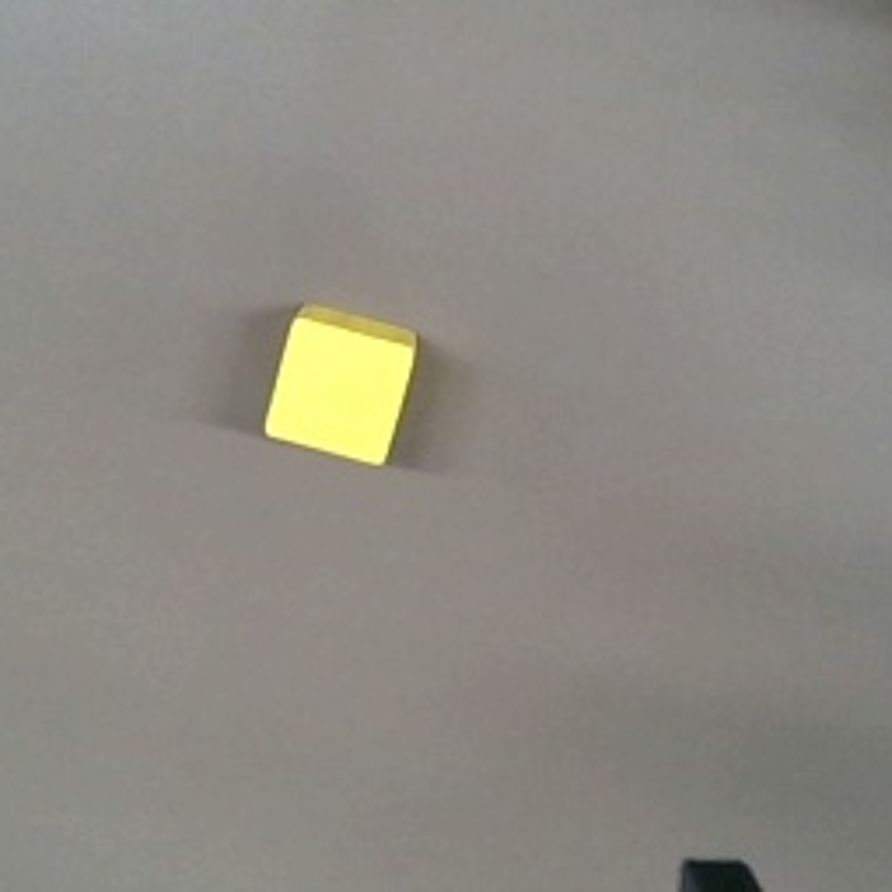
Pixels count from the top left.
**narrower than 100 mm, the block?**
yes

